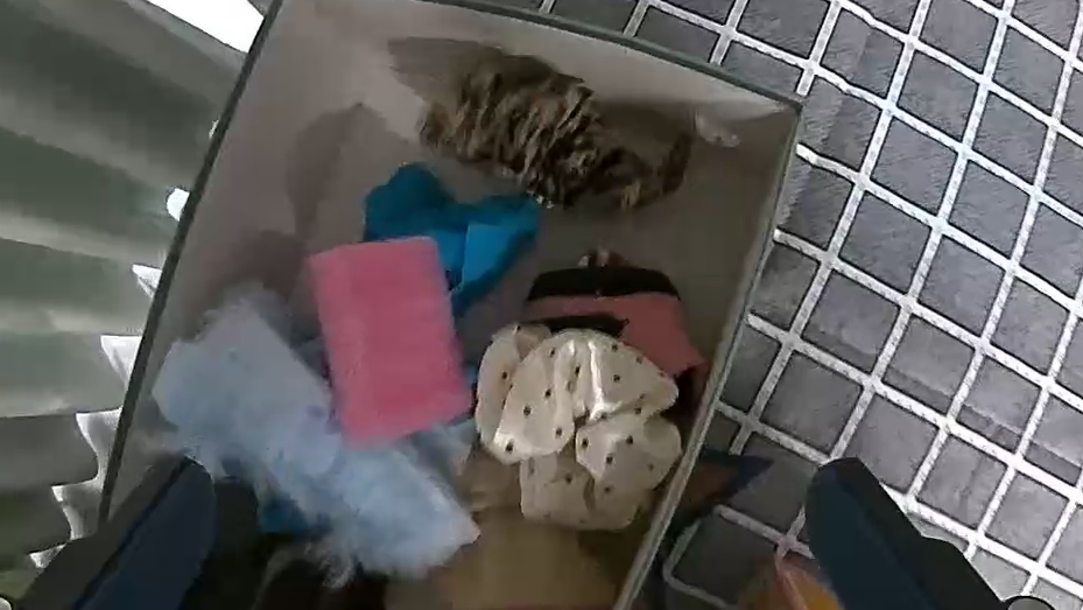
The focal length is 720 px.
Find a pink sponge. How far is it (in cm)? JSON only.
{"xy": [381, 296], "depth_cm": 24.8}
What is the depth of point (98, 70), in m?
0.723
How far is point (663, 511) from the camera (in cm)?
21.4
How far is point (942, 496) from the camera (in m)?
0.265
